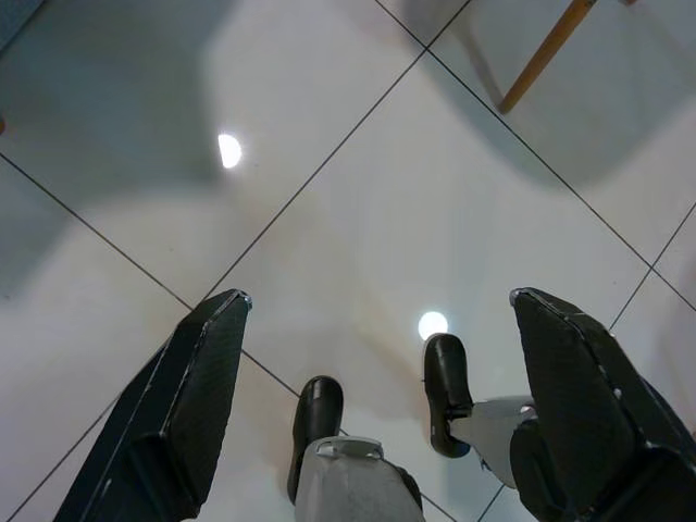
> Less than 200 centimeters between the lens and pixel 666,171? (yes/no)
yes
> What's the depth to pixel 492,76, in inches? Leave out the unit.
31.0
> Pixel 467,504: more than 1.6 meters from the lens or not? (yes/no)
no
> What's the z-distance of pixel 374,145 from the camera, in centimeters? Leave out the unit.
73.3
